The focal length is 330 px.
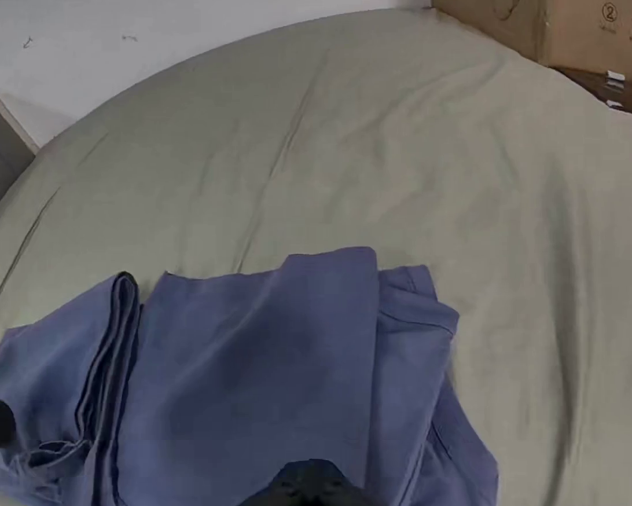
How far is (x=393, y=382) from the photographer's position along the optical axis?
0.150 metres

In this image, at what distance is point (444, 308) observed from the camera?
18.0cm

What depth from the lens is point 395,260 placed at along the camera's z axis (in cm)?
22.5

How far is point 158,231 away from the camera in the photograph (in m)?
0.313

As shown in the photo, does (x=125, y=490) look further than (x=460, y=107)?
No

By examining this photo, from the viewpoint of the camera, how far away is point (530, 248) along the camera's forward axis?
0.209 m

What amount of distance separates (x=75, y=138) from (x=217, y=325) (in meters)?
0.932

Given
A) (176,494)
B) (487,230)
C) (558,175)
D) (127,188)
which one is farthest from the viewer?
(127,188)

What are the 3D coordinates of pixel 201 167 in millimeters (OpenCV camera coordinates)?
(-133, -105, 371)

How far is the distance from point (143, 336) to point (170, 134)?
384 millimetres

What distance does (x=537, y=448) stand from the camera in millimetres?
127

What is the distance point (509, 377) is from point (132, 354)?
245 mm

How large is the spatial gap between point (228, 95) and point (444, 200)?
430mm

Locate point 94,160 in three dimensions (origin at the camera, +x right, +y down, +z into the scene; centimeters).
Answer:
(-42.5, -20.6, 54.3)

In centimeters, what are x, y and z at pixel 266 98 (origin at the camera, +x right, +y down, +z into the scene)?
(-7.0, -23.6, 46.5)

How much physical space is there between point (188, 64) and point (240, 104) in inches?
21.96

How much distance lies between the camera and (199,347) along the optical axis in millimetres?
189

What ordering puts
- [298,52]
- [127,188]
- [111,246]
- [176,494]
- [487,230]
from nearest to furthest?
[176,494] → [487,230] → [111,246] → [127,188] → [298,52]

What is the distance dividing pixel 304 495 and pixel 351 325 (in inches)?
4.14

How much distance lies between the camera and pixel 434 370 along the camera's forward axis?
153 mm

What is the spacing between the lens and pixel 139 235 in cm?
31.8

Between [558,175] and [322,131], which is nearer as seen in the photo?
[558,175]

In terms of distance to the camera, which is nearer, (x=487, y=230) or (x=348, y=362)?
(x=348, y=362)
